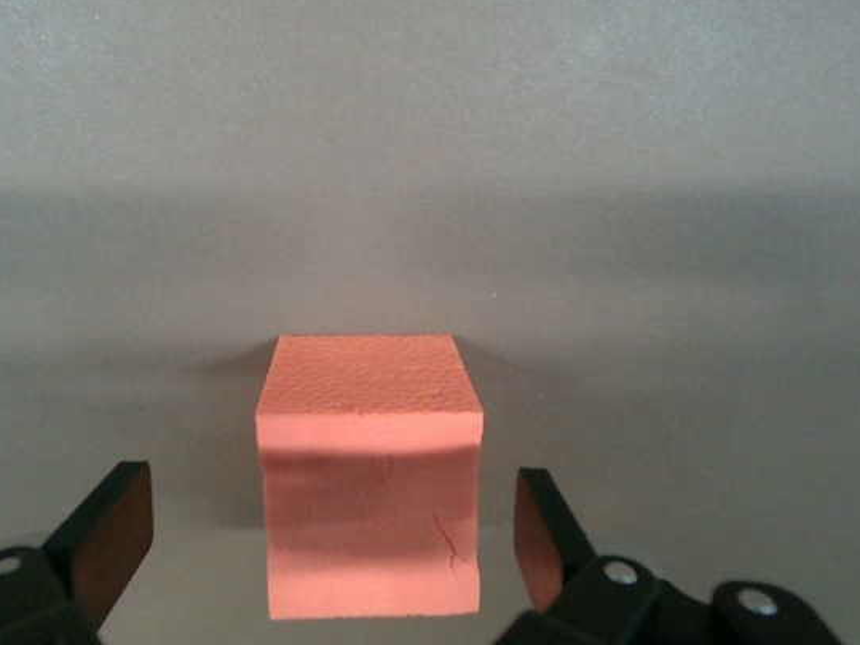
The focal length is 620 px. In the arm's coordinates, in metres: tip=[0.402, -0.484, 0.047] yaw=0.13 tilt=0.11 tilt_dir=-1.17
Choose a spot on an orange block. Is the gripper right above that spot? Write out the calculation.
Orange block: pixel (366, 420)
Where the gripper would land: (334, 502)
Offset right in the image ≈ 0.009 m
Offset up in the image ≈ 0.028 m
Image right, in the arm's axes = (cos(yaw), sin(yaw)) = (cos(0.13), sin(0.13)) = (0.992, 0.130)
Image up, in the arm's axes = (-sin(yaw), cos(yaw)) = (-0.130, 0.992)
Move = offset right × image right + offset up × image up = 0.009 × (0.992, 0.130) + 0.028 × (-0.130, 0.992) = (0.005, 0.029) m
New position = tip + move = (0.402, -0.484) + (0.005, 0.029) = (0.407, -0.455) m
Length of the move = √(0.005² + 0.029²) = 0.029 m
Lined up (within 0.02 m)? 0.029 ≥ 0.02, so no
